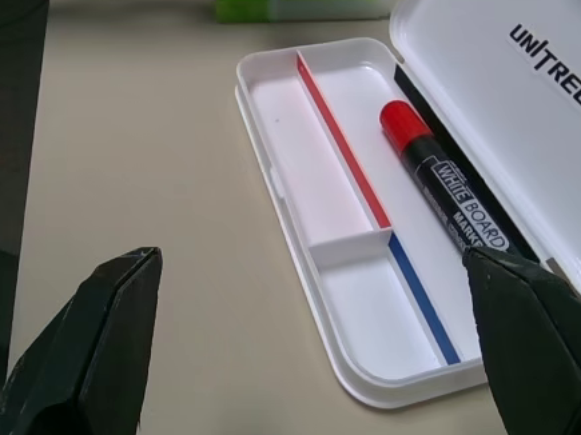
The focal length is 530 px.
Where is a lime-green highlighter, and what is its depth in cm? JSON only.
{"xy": [241, 2], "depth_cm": 32.5}
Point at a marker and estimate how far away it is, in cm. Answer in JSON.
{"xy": [472, 226], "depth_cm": 20.4}
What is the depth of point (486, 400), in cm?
17.6
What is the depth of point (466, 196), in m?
0.213
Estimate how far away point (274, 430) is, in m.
0.170
